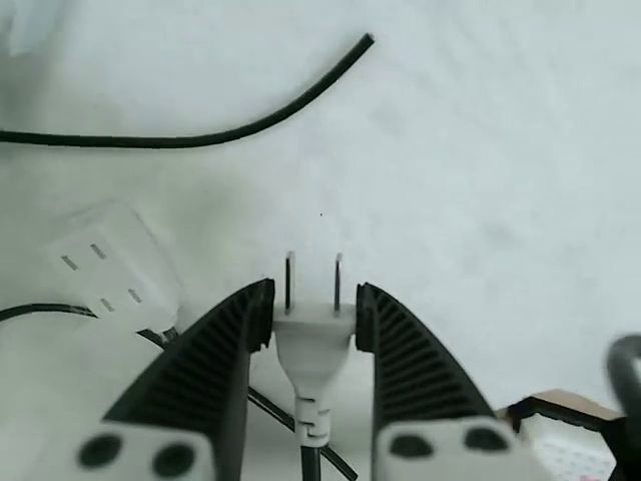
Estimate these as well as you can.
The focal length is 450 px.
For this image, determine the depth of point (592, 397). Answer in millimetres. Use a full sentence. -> From the lens, point (592, 397) is about 239 mm away.
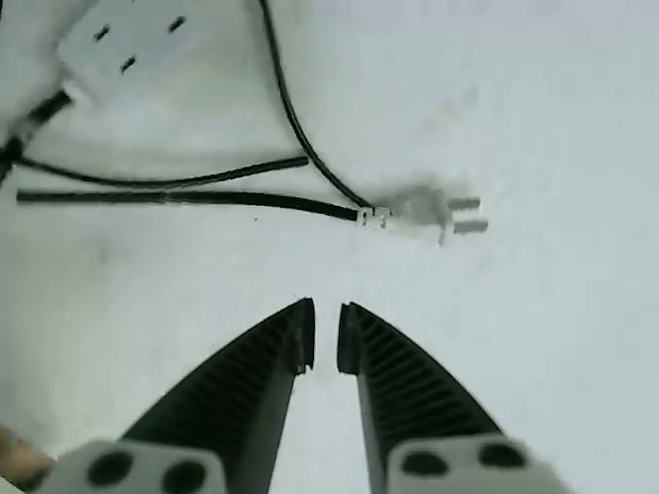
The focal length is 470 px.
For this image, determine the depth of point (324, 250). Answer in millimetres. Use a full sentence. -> From the lens, point (324, 250) is about 208 mm away.
